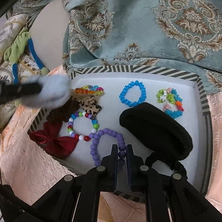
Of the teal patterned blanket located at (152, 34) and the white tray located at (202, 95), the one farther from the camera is the teal patterned blanket.
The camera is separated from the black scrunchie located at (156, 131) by 4.6 in.
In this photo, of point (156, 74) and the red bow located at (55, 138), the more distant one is point (156, 74).
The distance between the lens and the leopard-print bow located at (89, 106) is 8.1 in.
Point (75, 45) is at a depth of 12.5 in.
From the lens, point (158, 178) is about 2.2 in away.
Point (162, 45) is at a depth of 8.3 in.
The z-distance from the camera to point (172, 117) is 5.9 in.
